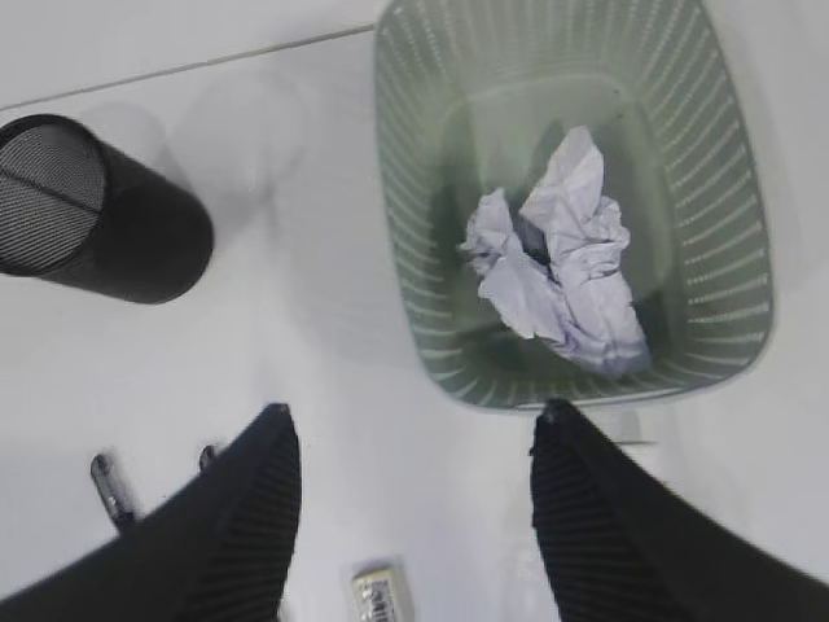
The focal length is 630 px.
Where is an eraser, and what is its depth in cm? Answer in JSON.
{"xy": [382, 595], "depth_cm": 33.5}
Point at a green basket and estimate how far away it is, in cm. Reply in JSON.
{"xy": [421, 298], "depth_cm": 30.5}
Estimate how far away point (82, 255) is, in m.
0.299
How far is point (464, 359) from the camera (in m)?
0.334
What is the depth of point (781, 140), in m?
0.348
